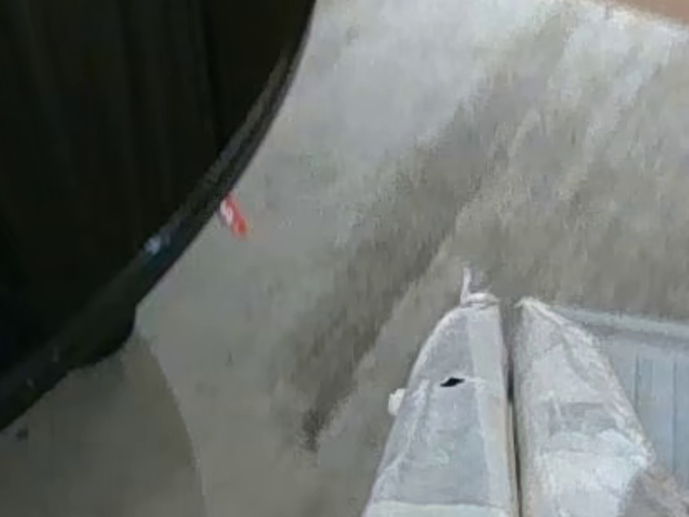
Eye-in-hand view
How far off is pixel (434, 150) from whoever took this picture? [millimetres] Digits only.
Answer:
1123
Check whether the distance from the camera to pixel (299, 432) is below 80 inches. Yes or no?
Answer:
yes
